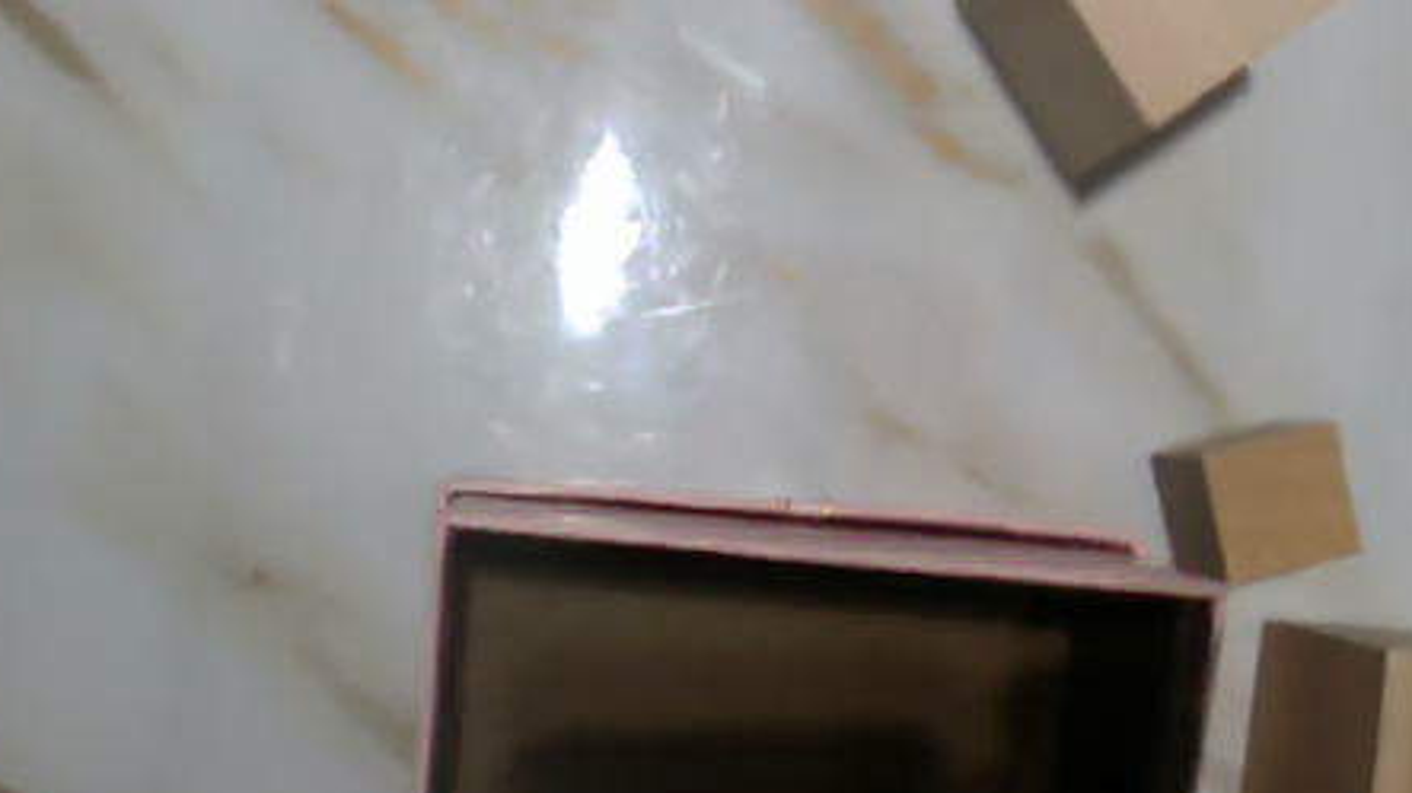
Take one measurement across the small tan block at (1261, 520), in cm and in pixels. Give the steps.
True span: about 3.1 cm
Opposite edges: (1240, 434), (1275, 574)
Span in the image = sqrt((1275 - 1240)^2 + (574 - 434)^2) = 144 px
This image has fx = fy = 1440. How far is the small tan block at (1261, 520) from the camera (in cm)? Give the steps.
Depth = focal length * true span / span in the image = 1440 * 3.1 / 144 = 31.0 cm
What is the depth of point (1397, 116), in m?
0.338
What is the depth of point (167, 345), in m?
0.333
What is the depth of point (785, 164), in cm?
33.4
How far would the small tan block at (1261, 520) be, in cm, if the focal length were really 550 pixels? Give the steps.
Depth = focal length * true span / span in the image = 550 * 3.1 / 144 = 11.8 cm
